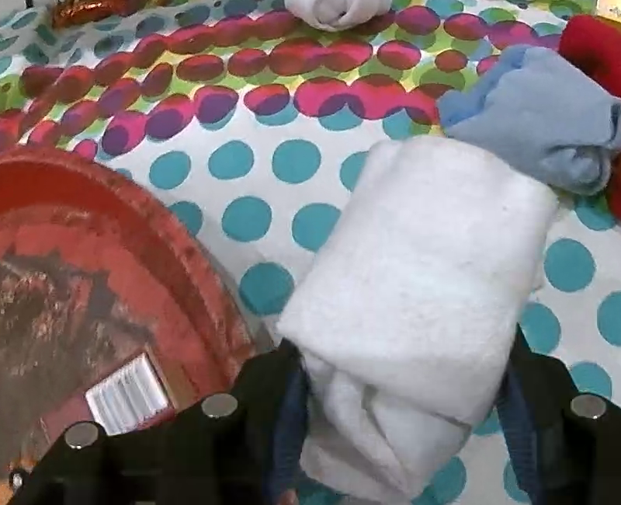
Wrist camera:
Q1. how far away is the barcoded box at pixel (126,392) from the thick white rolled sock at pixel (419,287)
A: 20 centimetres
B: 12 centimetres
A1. B

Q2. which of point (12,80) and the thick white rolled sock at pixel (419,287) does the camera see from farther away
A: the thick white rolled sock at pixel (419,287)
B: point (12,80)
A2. B

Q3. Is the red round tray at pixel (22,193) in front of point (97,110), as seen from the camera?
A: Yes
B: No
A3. A

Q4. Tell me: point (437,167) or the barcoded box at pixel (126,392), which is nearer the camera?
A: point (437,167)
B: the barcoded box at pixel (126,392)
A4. A

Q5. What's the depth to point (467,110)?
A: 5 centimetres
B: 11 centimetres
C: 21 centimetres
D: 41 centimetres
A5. C

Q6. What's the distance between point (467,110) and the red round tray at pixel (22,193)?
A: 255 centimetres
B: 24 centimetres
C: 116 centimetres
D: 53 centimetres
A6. B

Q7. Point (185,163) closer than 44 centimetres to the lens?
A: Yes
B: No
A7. A

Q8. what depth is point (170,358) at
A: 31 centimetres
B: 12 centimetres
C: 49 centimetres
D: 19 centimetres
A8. D

